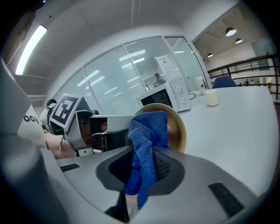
What is the Euclidean distance between the surface at (139, 63) and the surface at (194, 73) in meters? Format: JSON
Answer:
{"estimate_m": 1.45}
Tell me how far into the scene the surface at (194, 73) sits, measured from the camera. Measure in meters. Format: JSON
Answer:
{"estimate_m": 1.35}
Report the point-to-point distance between the surface at (189, 69) and the surface at (155, 84). Measure in meters. Format: JSON
Answer:
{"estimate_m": 1.10}
What's farther from the viewpoint: the surface at (95, 142) or the surface at (113, 76)? Format: JSON
Answer:
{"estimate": "surface at (113, 76)"}
How far back from the lens is the surface at (182, 60) in meters? Format: JSON
Answer:
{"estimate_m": 1.27}
the depth at the surface at (139, 63) in meters? Format: JSON
Answer:
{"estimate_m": 1.22}
